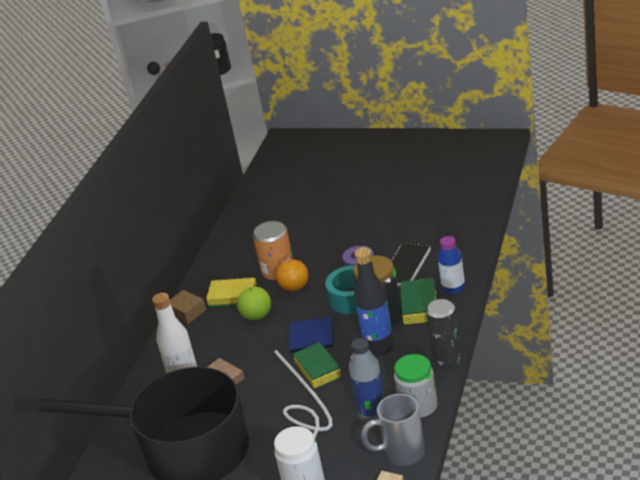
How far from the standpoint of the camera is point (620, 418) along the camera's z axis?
3.376 metres

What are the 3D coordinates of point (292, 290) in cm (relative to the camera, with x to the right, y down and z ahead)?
(-5.8, 10.7, 264.9)

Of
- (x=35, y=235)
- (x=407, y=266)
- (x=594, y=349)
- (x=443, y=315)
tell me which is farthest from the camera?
(x=35, y=235)

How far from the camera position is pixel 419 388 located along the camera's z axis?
88.26 inches

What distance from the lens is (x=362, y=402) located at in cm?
227.5

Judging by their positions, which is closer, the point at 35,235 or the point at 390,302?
the point at 390,302

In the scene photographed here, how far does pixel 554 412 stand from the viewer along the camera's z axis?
11.269ft

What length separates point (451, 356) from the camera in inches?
93.12

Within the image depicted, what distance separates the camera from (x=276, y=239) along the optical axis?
8.682 feet

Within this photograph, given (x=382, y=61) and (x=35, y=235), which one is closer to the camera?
(x=382, y=61)

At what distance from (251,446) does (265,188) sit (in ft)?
2.889

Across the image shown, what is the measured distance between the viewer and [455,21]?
2.934 meters

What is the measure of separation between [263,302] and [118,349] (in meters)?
0.379

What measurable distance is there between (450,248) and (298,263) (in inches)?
13.19

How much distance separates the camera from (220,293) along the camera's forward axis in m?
2.659

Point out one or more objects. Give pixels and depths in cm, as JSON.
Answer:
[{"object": "phone", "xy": [409, 261], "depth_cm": 267.2}]

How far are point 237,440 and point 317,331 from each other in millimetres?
364

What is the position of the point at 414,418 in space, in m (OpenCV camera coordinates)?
(0.162, 0.307, 2.149)
